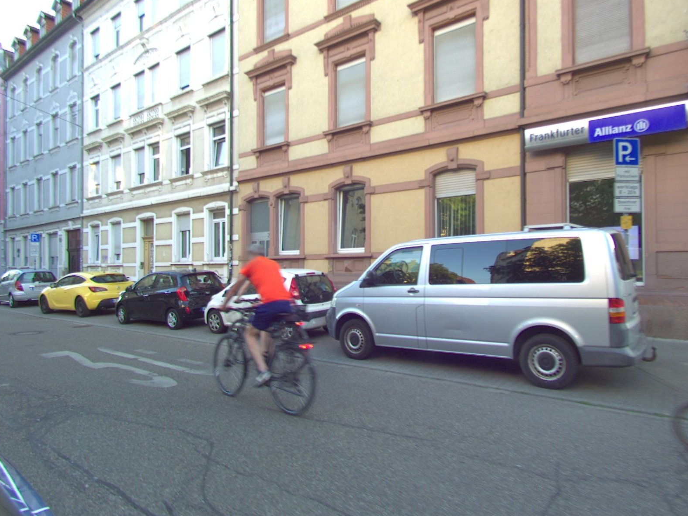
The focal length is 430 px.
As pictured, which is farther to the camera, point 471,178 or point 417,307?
point 471,178

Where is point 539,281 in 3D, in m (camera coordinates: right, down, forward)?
(2.43, 0.28, 5.37)

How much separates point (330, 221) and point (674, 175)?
8.58m

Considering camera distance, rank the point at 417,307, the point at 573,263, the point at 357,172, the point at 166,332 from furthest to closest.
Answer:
the point at 357,172 → the point at 166,332 → the point at 417,307 → the point at 573,263

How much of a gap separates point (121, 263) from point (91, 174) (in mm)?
6013

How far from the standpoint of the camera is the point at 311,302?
441 centimetres

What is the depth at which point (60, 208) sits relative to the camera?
26.5 meters

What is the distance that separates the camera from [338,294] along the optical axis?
24.0 feet

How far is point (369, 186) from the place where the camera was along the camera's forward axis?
12618mm

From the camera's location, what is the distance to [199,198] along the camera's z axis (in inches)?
697

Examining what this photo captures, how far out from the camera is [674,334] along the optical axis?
26.3ft

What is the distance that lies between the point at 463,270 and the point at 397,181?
649cm

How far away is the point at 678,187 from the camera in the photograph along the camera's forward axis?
8078 mm

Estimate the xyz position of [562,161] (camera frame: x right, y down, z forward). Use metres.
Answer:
(4.70, -2.02, 9.26)

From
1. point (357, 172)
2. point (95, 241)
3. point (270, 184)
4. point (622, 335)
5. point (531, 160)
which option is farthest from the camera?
point (95, 241)

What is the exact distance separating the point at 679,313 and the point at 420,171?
642 centimetres

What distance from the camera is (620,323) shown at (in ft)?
15.8

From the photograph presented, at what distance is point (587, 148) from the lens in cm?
923

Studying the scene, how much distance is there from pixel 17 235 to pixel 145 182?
696 inches

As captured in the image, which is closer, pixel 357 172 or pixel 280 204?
pixel 357 172

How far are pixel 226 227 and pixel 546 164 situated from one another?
11487 millimetres

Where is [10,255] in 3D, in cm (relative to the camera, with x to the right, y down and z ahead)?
(-2457, -18, 3219)

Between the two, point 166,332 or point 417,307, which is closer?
point 417,307
